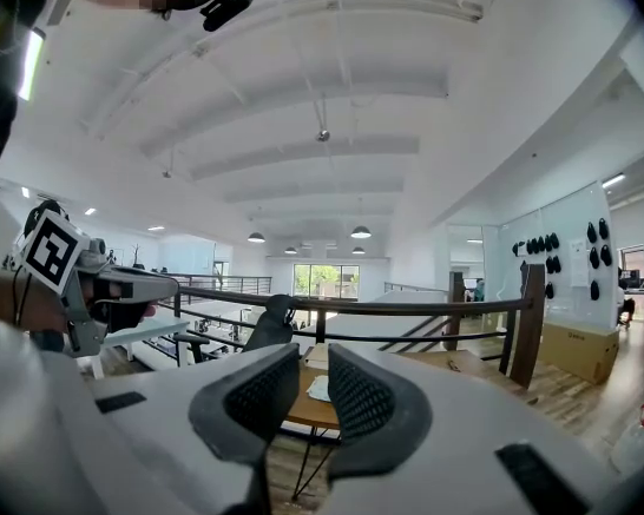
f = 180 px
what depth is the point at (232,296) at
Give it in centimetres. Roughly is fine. 124 cm
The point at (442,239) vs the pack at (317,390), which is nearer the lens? The pack at (317,390)
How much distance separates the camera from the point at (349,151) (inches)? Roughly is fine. 126 in
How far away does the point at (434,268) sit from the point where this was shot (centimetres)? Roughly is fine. 320 cm
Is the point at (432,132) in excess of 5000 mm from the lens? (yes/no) No
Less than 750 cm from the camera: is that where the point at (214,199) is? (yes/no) Yes
